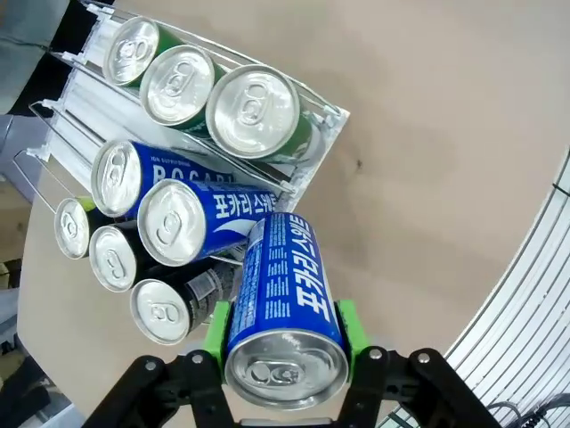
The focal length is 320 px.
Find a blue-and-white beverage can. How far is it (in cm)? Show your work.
Pixel: (191, 220)
Endpoints: (203, 257), (208, 183)
Apparent size = sqrt((208 - 203)^2 + (257 - 183)^2) = 74 px
Real size ≈ 4.4 cm
Distance from the camera = focal length * real size / apparent size = 320 * 4.4 / 74 = 19.0 cm
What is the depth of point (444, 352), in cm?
29.2
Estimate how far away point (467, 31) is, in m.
0.252
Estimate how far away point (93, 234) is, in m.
0.218
